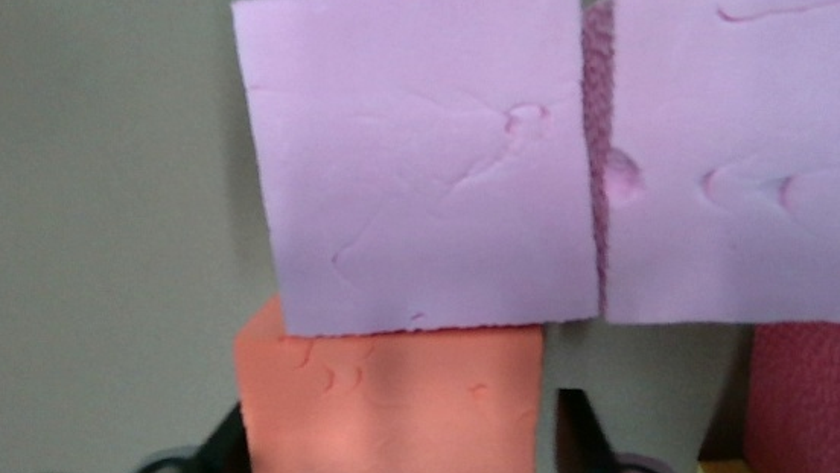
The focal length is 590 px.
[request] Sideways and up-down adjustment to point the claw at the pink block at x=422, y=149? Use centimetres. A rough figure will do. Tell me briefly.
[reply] Move 0cm right and 8cm up to align with the pink block at x=422, y=149.
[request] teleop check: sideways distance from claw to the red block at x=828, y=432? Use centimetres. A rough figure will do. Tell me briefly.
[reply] 9cm right, approximately.
